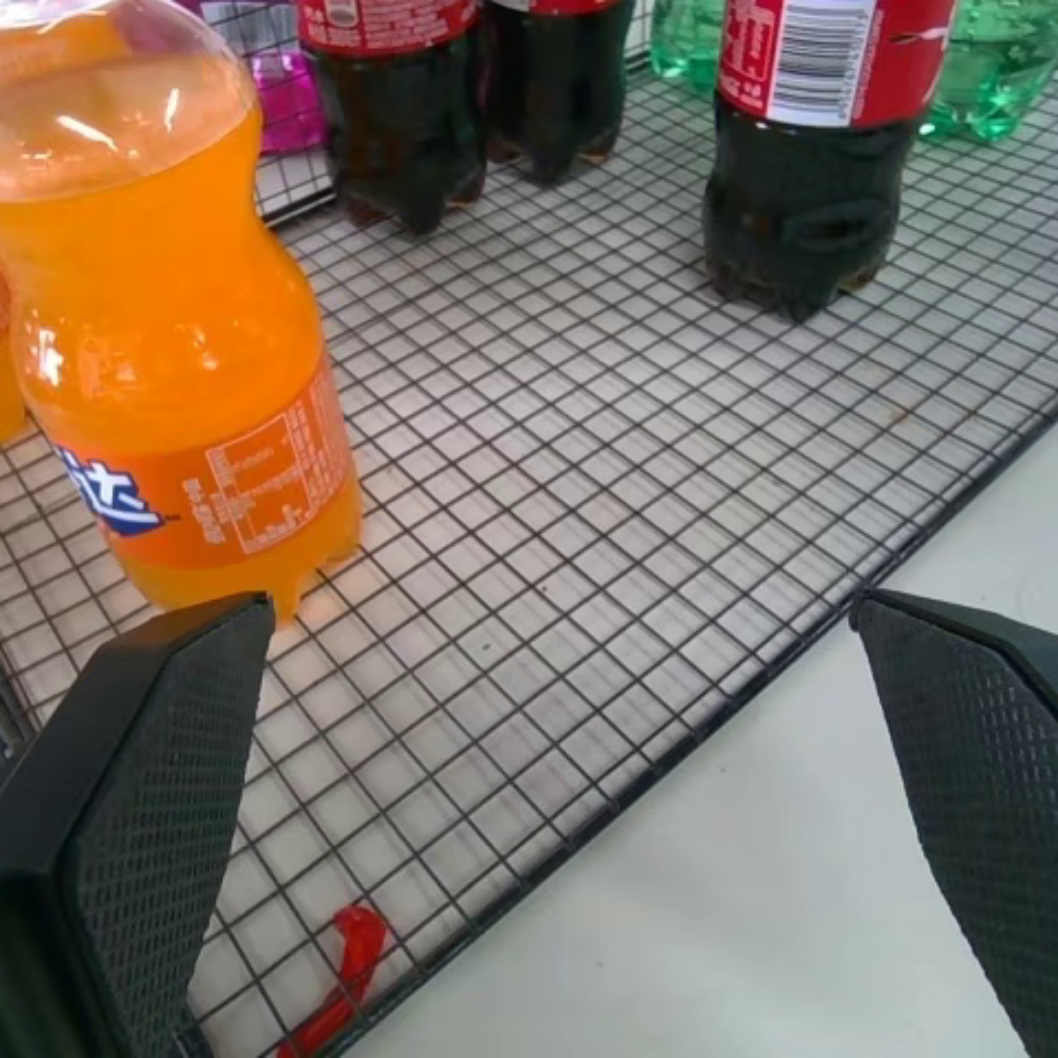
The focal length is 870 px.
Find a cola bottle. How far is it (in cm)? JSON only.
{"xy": [825, 87], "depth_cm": 23.3}
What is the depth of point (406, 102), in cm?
29.4
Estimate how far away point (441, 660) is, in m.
0.220
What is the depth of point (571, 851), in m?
0.184
